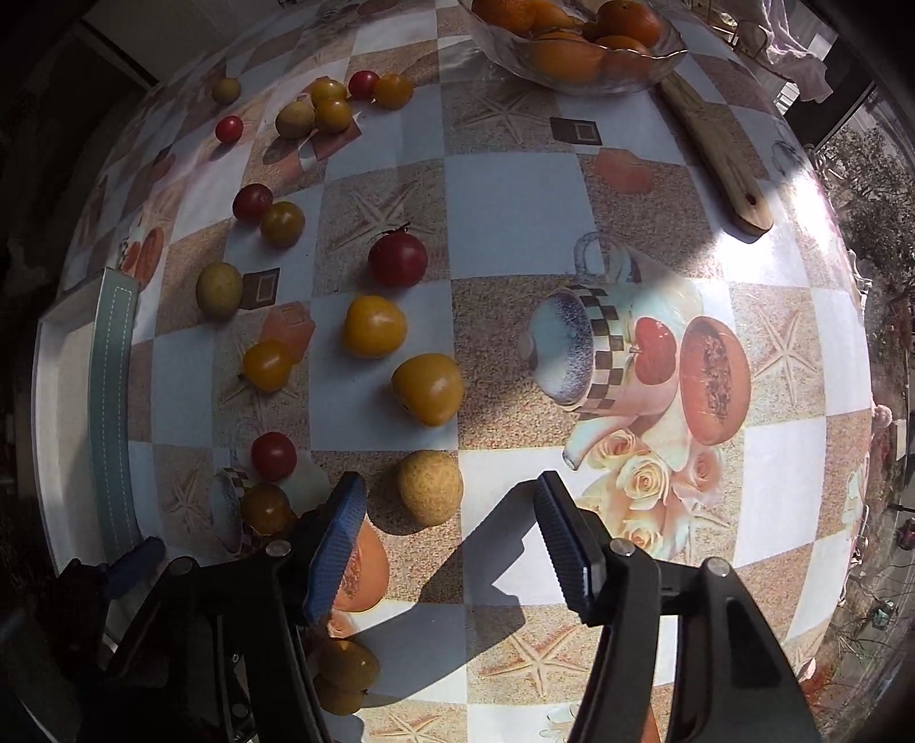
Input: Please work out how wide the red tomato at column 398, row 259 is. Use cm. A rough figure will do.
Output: Approximately 2 cm
